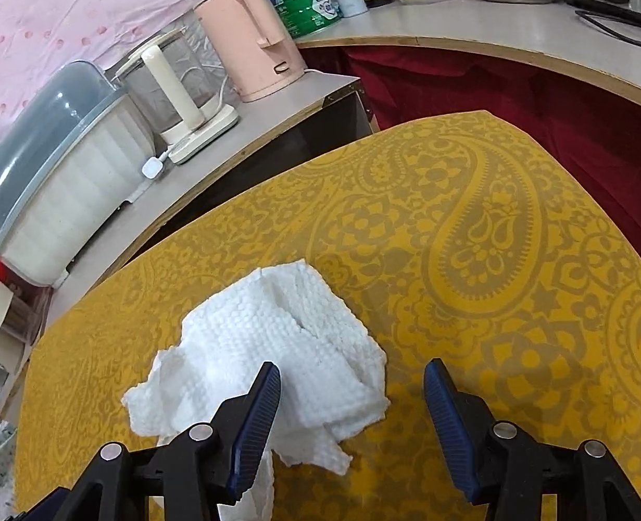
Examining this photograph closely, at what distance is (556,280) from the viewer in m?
0.114

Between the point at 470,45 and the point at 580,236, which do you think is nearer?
the point at 580,236

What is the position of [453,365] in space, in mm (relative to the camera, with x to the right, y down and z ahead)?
(52, 41, 115)

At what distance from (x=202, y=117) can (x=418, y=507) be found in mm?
568

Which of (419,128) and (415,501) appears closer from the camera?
(415,501)

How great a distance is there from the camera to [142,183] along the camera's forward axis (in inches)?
20.03

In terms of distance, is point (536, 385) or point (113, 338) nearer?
point (536, 385)

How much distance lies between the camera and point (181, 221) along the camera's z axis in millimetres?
435

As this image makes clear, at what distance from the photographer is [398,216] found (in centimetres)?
17.6

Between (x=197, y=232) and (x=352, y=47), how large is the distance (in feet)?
1.389

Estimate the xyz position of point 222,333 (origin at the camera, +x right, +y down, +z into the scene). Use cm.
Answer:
(-4.5, 3.2, 13.9)

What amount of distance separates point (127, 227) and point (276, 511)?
1.580 feet

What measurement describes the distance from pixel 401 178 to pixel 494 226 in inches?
2.76

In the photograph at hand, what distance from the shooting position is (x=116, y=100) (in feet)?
1.348

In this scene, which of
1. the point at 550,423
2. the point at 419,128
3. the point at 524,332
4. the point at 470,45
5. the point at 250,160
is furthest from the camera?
the point at 250,160

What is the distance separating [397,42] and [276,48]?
0.251 m

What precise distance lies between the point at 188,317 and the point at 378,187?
13.4 centimetres

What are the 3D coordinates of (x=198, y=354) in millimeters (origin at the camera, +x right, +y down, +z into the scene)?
(-58, 42, 140)

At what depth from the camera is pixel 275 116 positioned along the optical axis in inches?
17.84

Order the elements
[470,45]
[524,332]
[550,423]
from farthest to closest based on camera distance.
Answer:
[470,45]
[524,332]
[550,423]

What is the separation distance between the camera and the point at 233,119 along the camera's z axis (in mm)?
494

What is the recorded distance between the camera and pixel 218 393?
0.413ft

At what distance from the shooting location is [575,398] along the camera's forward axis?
0.083m
